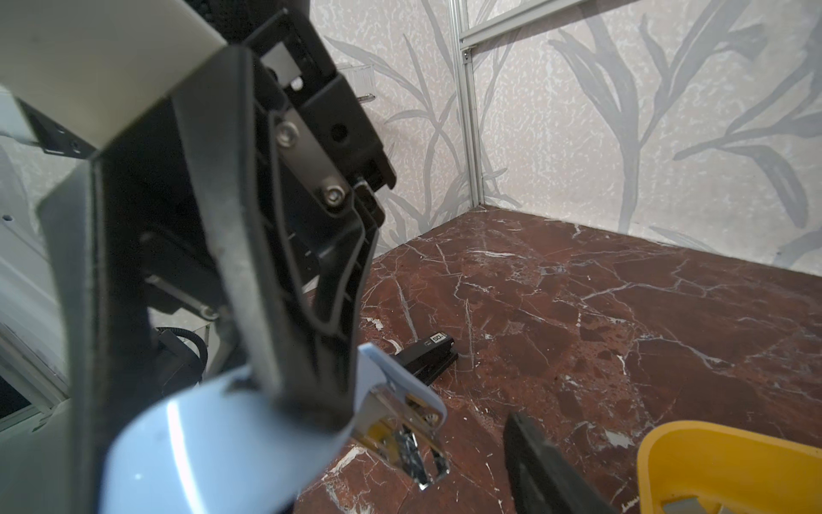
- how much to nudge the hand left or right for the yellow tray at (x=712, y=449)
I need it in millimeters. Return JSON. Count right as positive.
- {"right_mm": 229}
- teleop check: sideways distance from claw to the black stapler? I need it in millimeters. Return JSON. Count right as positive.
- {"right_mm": 40}
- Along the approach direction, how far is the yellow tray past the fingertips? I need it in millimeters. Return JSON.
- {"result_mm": 66}
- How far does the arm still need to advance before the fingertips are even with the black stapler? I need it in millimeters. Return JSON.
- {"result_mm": 214}
